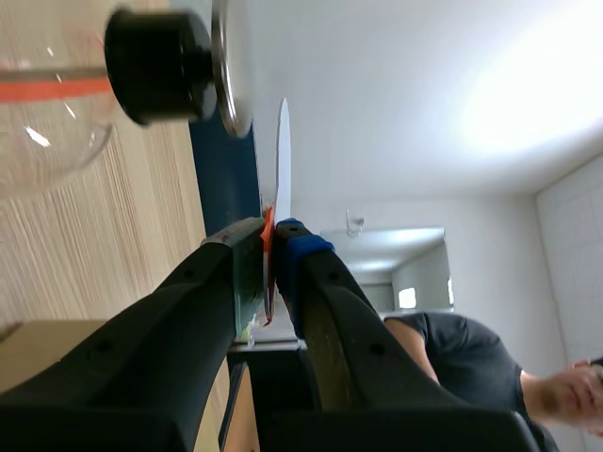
How far away does point (215, 71) sit from the point where this was shot, in cm? Just the number. 11
What depth would a depth sensor at the camera report for point (390, 265), in cm? Just the number. 354
What is the true 3D distance from point (215, 71) to point (304, 283), in cm? Just the number. 7
Less than 110 cm between the lens and point (299, 111)? True or false? false
Compute the depth of point (175, 329) in camera coordinates. Report lengths in cm. Just the number. 7
How far are point (299, 111) and point (175, 329) from each other, in cm? Just the number. 173
What's the camera's distance to point (231, 206), in cm? Just the number. 63
